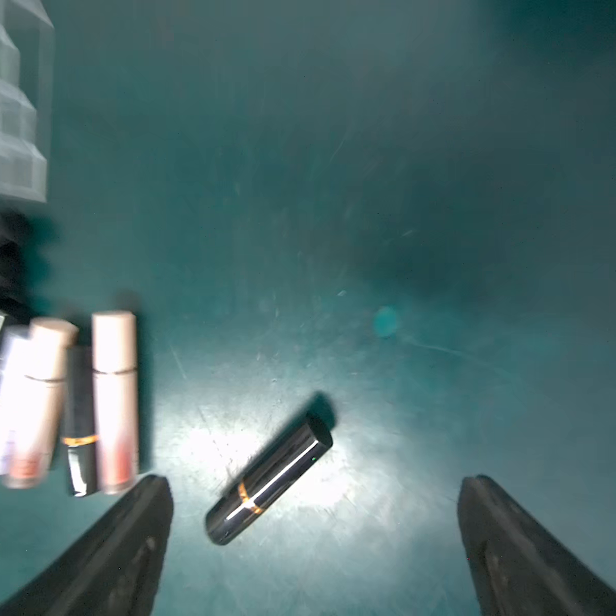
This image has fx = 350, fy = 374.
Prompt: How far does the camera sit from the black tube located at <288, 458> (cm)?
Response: 17.7 cm.

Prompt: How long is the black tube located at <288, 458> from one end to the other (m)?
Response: 0.086 m.

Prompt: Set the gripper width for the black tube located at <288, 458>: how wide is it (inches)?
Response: 0.8 in.

